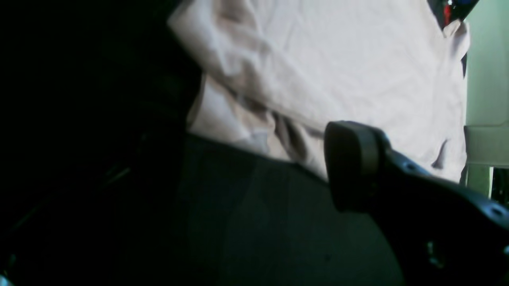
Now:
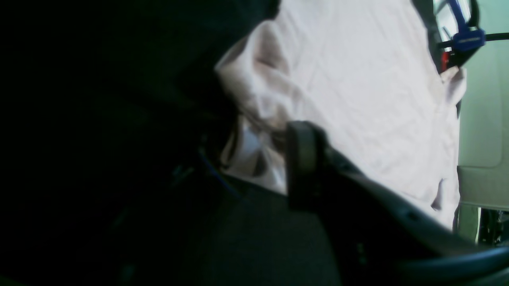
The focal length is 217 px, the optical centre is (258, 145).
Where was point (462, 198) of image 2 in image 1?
[469, 158]
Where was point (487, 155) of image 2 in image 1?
[495, 112]
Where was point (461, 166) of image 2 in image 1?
[468, 126]
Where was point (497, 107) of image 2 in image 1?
[505, 61]
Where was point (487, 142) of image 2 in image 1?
[495, 99]
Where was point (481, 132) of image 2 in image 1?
[489, 89]
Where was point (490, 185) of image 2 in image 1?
[499, 143]
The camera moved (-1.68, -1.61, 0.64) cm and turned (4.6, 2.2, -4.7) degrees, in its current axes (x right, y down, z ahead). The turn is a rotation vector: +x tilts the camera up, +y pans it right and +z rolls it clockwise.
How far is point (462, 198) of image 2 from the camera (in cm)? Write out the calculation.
Same point in image 1: (469, 158)
Lens distortion: small
Without the rotation = (469, 158) rotated by (-4.6, -2.2, 4.7) degrees = (453, 191)
Shift in x = 453 − 462 = -9 px, too small to triangulate
Depth by eye ≈ 58.8 cm
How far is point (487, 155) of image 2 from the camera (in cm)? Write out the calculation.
Same point in image 1: (495, 112)
Lens distortion: too large to triangulate
Depth by eye ≈ 53.5 cm
